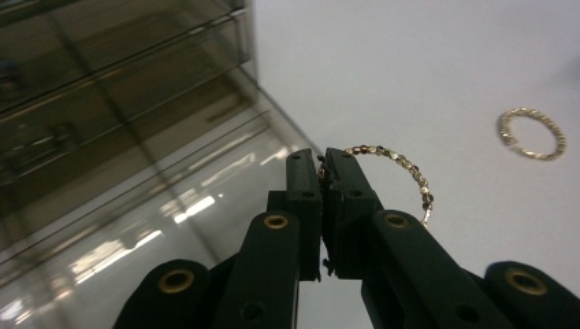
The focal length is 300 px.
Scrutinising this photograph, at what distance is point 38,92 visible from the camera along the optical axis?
0.375 ft

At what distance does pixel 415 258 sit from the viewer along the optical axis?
60 mm

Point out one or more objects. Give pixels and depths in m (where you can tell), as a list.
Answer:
- held gold bracelet [402,170]
- smoky plastic drawer box [125,103]: 0.142 m

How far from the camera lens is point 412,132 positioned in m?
0.20

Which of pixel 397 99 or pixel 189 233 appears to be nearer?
pixel 189 233

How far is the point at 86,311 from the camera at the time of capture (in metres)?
0.14

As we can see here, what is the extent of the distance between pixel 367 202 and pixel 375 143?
128 millimetres

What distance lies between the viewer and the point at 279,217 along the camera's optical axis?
75 millimetres

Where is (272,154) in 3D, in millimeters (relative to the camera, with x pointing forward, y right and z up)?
(191, -11, 7)

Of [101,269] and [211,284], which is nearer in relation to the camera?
[211,284]

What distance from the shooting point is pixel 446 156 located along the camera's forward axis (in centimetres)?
19.6

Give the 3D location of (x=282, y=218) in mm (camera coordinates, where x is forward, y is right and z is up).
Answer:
(74, -2, -13)

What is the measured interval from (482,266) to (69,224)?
230 mm

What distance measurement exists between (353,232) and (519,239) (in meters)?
0.15

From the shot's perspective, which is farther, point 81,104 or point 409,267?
point 81,104

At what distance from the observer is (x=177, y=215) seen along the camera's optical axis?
16.9cm

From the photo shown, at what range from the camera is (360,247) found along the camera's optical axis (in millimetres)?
81
